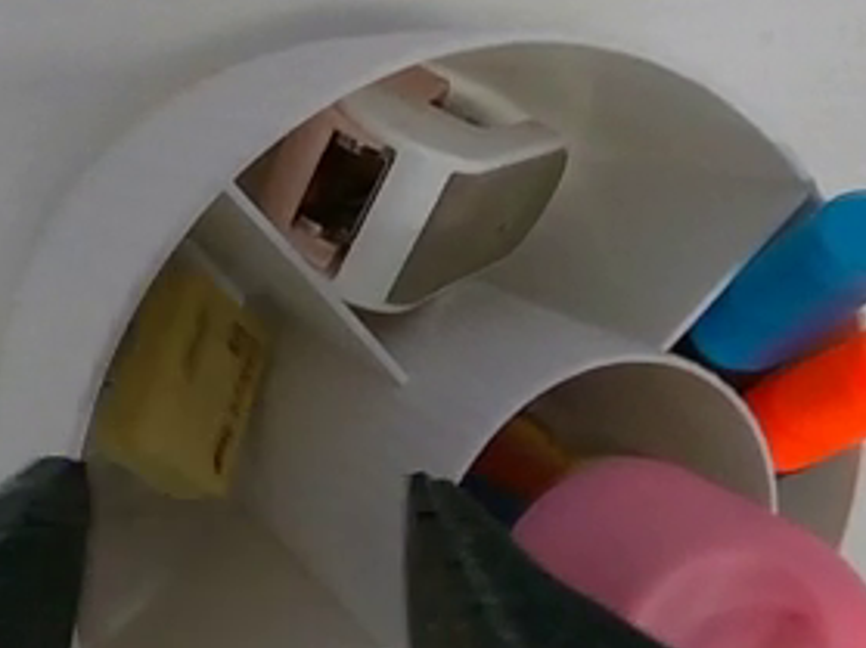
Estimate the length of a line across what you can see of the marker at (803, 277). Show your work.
True size ≈ 1.8 cm
Edge pixels: (773, 239), (843, 327)
Size in the image = √((843 - 773)² + (327 - 239)²) = 112 px
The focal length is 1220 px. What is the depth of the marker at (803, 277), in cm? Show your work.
Distance = focal length × true size / size in the image = 1220 × 1.8 / 112 = 19.6 cm
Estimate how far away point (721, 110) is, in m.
0.194
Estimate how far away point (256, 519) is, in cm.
22.9
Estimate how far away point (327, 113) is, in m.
0.177
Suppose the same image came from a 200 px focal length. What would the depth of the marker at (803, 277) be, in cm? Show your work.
Distance = focal length × true size / size in the image = 200 × 1.8 / 112 = 3.2 cm
